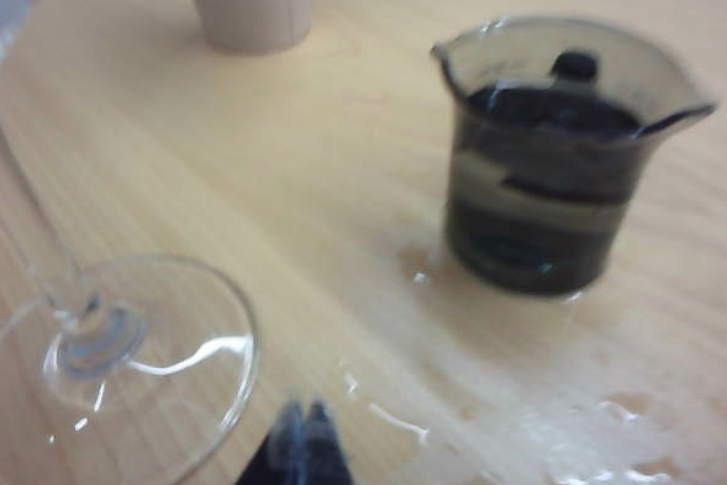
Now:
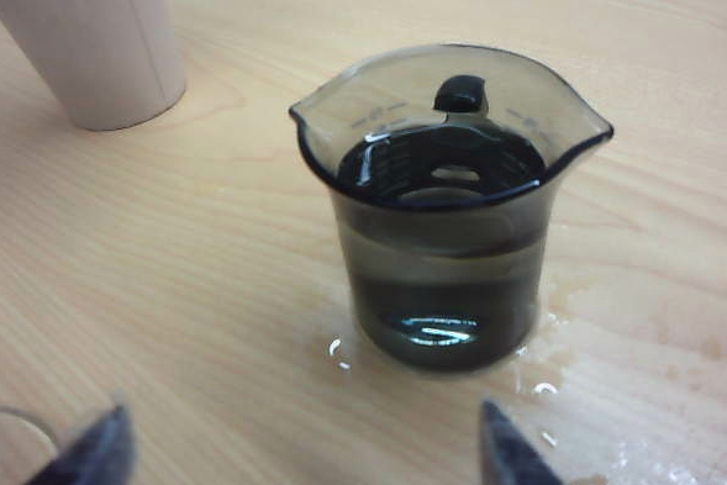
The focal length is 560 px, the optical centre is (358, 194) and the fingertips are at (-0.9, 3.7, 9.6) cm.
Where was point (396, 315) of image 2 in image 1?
[487, 233]
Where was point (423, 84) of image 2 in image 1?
[547, 49]
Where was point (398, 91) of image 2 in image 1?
[523, 52]
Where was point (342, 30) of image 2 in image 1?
[455, 2]
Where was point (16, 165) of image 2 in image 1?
[160, 70]
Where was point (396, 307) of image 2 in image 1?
[488, 227]
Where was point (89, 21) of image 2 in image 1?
out of view
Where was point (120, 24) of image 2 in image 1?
out of view
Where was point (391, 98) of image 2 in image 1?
[515, 55]
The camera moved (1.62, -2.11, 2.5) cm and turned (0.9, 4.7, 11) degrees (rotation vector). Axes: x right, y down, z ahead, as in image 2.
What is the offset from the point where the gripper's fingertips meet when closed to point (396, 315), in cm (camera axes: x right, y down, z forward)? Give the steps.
Same point in image 1: (487, 233)
Lens distortion: small
Without the rotation = (487, 233) rotated by (-0.9, -4.7, -11) degrees = (446, 221)
Parallax in y = 221 − 315 = -94 px
Pixels from centre = 221 − 194 = 27 px
Depth = (focal length × move down − pixels from centre × move ahead) ÷ parallax = (560 × (-2.11) − 27 × 2.5) ÷ (-94) = (-1181.6 − 67.5) ÷ (-94) = -1249.1 ÷ (-94) = 13.3 cm
Right of the camera = (x − centre x) × depth ÷ focal length = (396 − 358) × 13.3 ÷ 560 = 0.9 cm
Down from the camera = (y − centre y) × depth ÷ focal length = (315 − 194) × 13.3 ÷ 560 = 2.9 cm
Offset = (right, down, depth) − fingertips = (0.9, 2.9, 13.3) − (-0.9, 3.7, 9.6) = (1.8, -0.8, 3.7) cm
If I closed now, would that point be between the fingertips? no
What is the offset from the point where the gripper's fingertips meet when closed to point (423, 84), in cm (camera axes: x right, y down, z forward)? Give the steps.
Same point in image 1: (547, 49)
Lens distortion: small
Without the rotation = (547, 49) rotated by (-0.9, -4.7, -11) degrees = (468, 33)
Parallax in y = 33 − 84 = -51 px
Pixels from centre = 33 − 194 = -161 px
Depth = (focal length × move down − pixels from centre × move ahead) ÷ parallax = (560 × (-2.11) − (-161) × 2.5) ÷ (-51) = (-1181.6 − (-402.5)) ÷ (-51) = -779.1 ÷ (-51) = 15.3 cm
Right of the camera = (x − centre x) × depth ÷ focal length = (423 − 358) × 15.3 ÷ 560 = 1.8 cm
Down from the camera = (y − centre y) × depth ÷ focal length = (84 − 194) × 15.3 ÷ 560 = -3.0 cm
Offset = (right, down, depth) − fingertips = (1.8, -3.0, 15.3) − (-0.9, 3.7, 9.6) = (2.7, -6.7, 5.7) cm
If I closed now, would that point be between the fingertips? no
